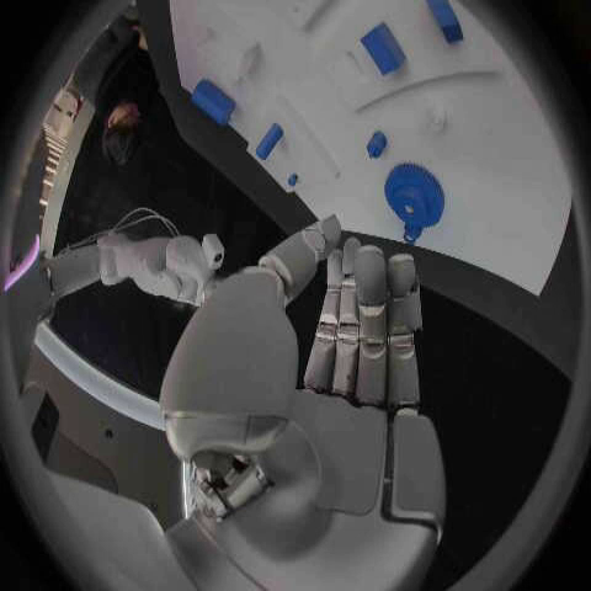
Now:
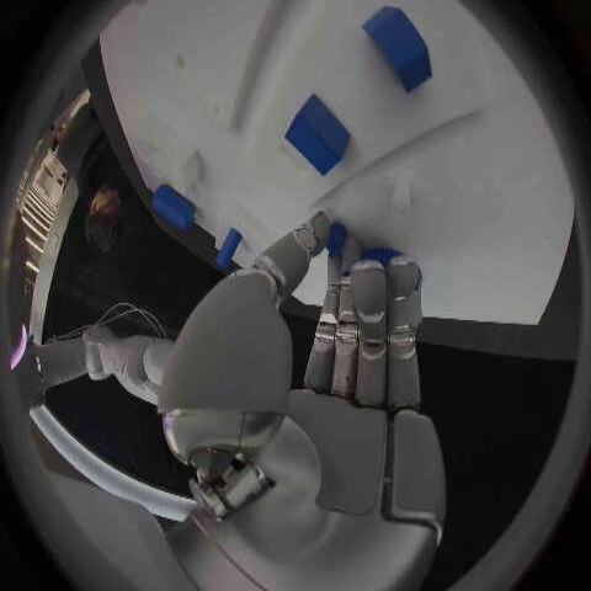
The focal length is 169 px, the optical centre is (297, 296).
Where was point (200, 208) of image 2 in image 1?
[240, 106]
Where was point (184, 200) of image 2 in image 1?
[224, 96]
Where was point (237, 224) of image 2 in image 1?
[280, 121]
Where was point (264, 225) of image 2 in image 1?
[308, 125]
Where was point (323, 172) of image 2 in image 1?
[383, 73]
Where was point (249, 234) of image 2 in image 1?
[290, 132]
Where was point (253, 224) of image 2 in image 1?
[298, 121]
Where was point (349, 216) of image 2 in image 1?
[390, 125]
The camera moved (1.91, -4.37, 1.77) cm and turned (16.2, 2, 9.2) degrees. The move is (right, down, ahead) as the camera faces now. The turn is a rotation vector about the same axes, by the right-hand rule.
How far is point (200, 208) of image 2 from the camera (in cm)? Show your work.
Same point in image 1: (240, 106)
Lens distortion: too large to triangulate
Depth ≈ 19.7 cm
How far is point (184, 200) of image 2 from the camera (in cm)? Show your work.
Same point in image 1: (224, 96)
Lens distortion: too large to triangulate
Depth ≈ 18.3 cm
